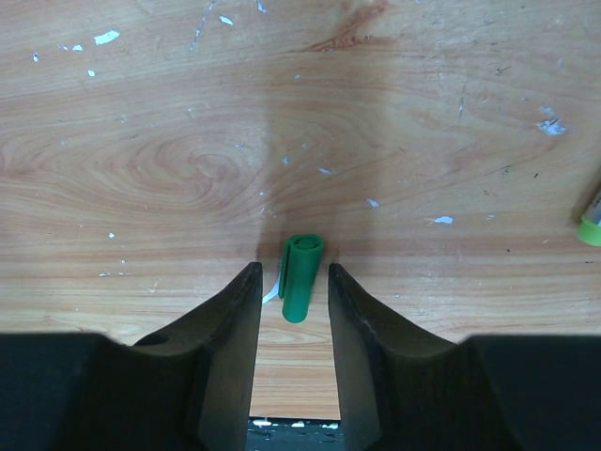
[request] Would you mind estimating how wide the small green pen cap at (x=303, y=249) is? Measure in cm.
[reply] About 1.4cm.
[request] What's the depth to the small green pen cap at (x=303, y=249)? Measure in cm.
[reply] Approximately 13.5cm.
